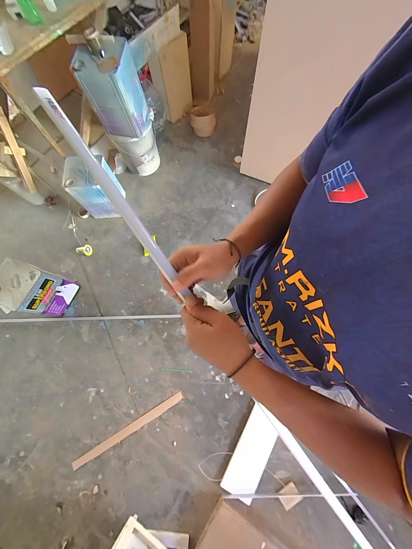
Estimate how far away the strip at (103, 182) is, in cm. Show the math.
Edge pixels: (36, 87), (189, 300)
Physical size: about 35.4 cm
Size in pixels = sqrt((189 - 36)^2 + (300 - 87)^2) = 262 px
Focal length: about 200 px
Depth = focal length * physical size / size in pixels = 200 * 35.4 / 262 = 27.0 cm
